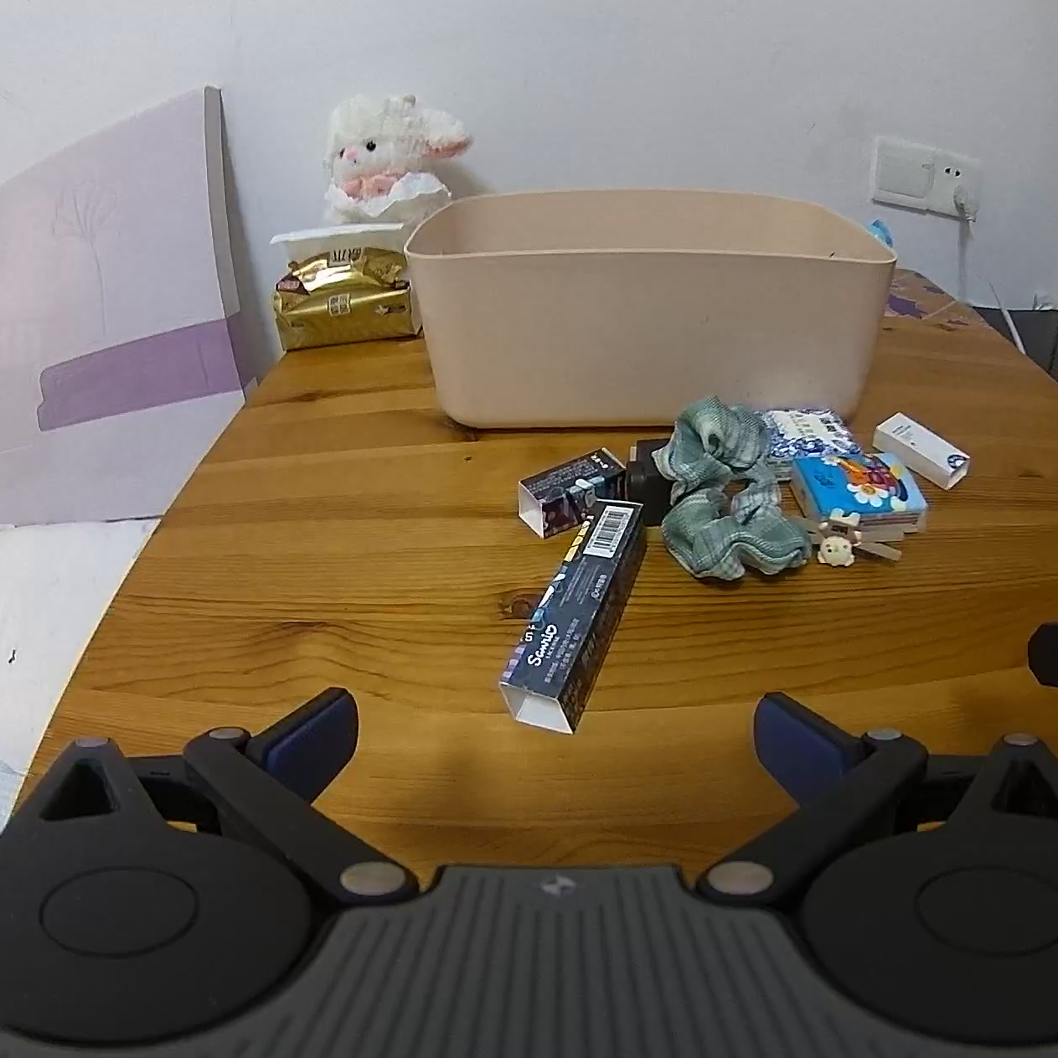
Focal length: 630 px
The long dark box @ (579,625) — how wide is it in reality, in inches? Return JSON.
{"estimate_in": 1.3}

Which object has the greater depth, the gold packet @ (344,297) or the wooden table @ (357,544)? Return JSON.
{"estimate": "gold packet"}

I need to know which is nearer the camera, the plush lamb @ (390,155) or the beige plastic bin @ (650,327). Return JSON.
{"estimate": "beige plastic bin"}

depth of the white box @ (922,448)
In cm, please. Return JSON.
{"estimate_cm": 33.4}

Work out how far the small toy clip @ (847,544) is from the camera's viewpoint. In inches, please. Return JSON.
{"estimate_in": 11.0}

